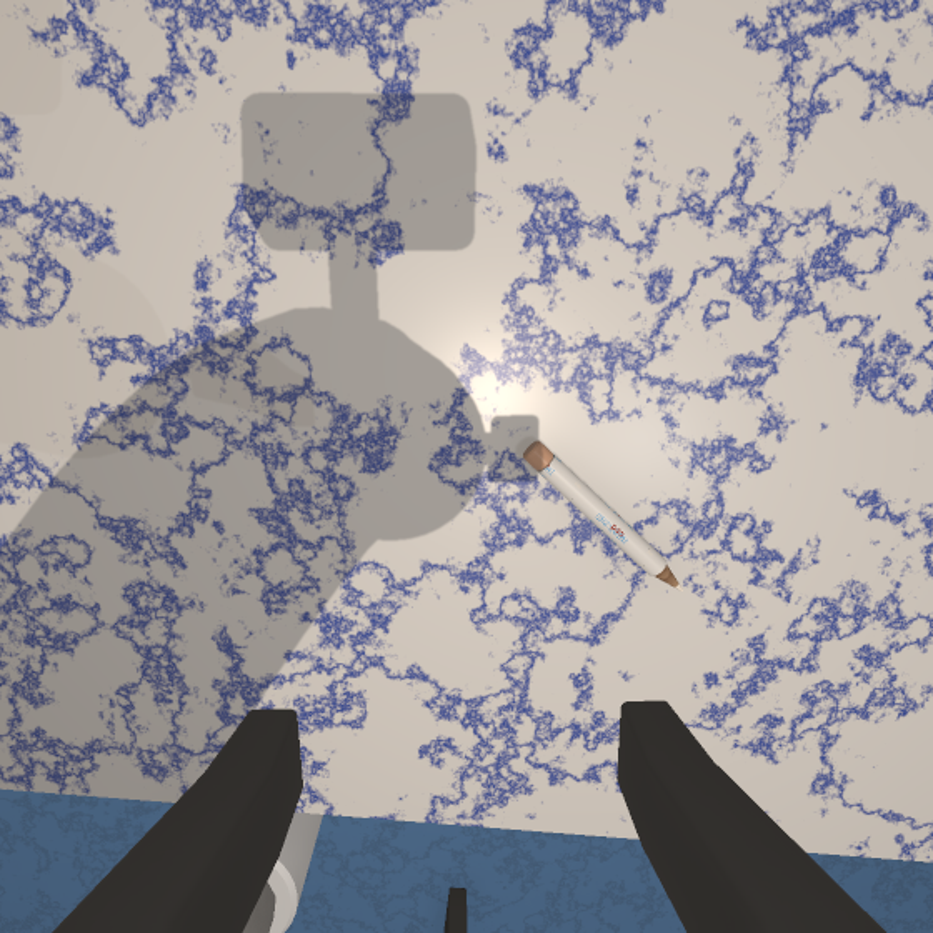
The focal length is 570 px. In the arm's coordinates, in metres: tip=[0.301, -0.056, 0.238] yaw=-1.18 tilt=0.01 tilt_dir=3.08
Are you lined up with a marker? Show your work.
Marker: at (598, 512)
Going straight down, the gripper lands at: (457, 481)
Error right in the picture ≈ 0.076 m
Error up in the picture ≈ -0.015 m
Picture right, in the arm's axes = (cos(yaw), sin(yaw)) = (cos(-1.18), sin(-1.18)) = (0.381, -0.925)
Picture up, in the arm's axes = (-sin(yaw), cos(yaw)) = (0.925, 0.381)
Move = error right × picture right + error up × picture up = 0.076 × (0.381, -0.925) + (-0.015) × (0.925, 0.381) = (0.015, -0.076) m
Goal = tip + move = (0.301, -0.056) + (0.015, -0.076) = (0.316, -0.132) m
Distance to move = √(0.015² + (-0.076)²) = 0.077 m
Lined up (within 0.02 m)? 0.077 ≥ 0.02, so no
